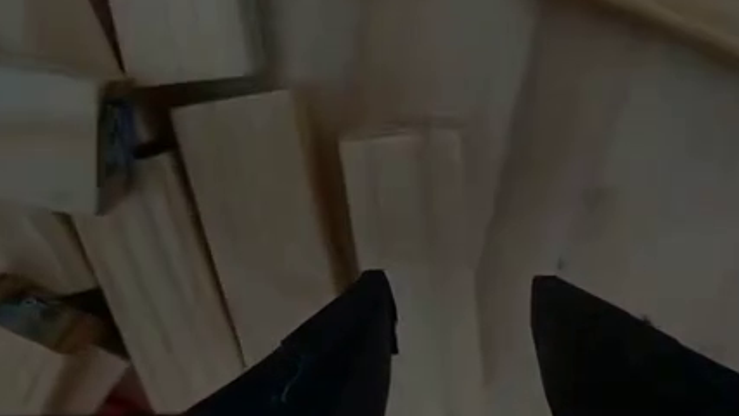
depth of the point at (691, 203)
(in centimetres) -> 13.1 cm.
please estimate depth for the point at (615, 89)
(in centimetres) -> 12.3 cm.
What's the depth of the point at (295, 163) in this frame? (in centimetres) -> 12.3 cm.
Please tell me the depth of the point at (611, 201) as seen from the camera. (in centimetres) -> 13.3 cm.
Taking 9.1 cm as the threshold, is the point at (494, 92) beyond it from the camera? Write 1 for yes and 0 for no. -> 1
Depth reading at the point at (570, 214)? (in centimetres) -> 13.4 cm.
